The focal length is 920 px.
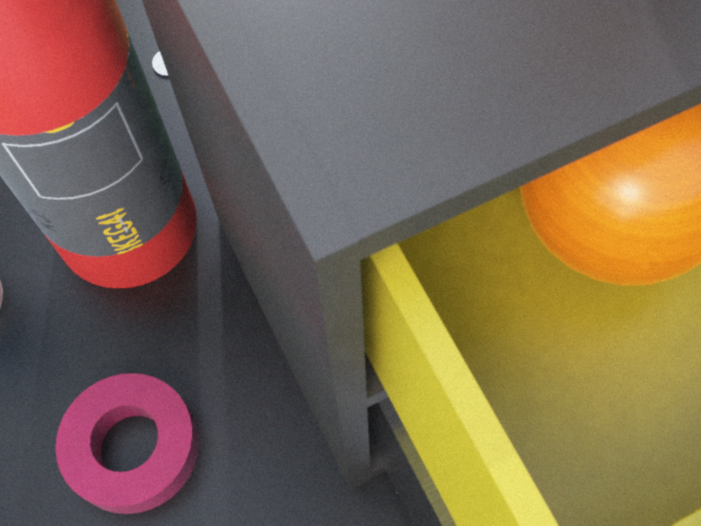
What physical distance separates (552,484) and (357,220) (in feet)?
0.471

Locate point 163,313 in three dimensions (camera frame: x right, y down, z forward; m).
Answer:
(-0.098, 0.026, 0.488)

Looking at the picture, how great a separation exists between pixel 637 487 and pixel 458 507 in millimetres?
65

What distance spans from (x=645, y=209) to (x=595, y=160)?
2.1 cm

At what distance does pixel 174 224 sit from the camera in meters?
0.473

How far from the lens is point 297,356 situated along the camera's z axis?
38.7 centimetres

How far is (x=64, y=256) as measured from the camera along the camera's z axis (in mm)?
476

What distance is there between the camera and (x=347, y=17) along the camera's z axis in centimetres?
23.3

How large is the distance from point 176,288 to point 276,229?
0.839 feet

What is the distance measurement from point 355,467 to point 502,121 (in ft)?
0.747

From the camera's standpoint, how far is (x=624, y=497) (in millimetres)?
303

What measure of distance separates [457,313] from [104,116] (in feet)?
0.526

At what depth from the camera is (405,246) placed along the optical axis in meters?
0.343

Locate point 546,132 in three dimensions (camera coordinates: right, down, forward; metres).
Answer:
(0.046, -0.031, 0.217)

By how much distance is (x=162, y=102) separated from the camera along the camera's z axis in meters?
0.542

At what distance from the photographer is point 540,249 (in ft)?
1.119

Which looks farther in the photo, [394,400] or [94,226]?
[94,226]

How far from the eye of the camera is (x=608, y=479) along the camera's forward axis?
0.305 metres

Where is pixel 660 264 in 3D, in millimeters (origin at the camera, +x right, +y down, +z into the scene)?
(99, 0, 291)
